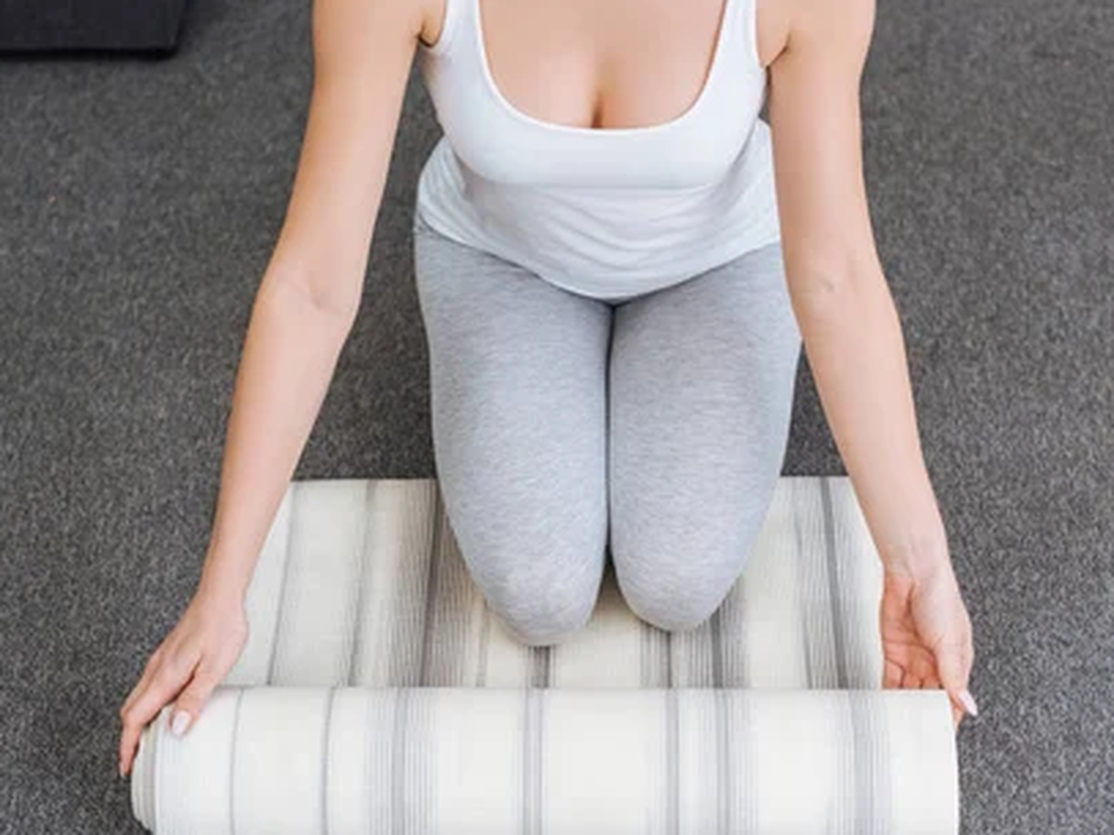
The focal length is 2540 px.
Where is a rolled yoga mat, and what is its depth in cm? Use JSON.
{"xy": [551, 724], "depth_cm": 193.4}
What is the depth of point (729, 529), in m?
2.006
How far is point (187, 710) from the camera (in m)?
1.902
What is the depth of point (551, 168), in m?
1.927
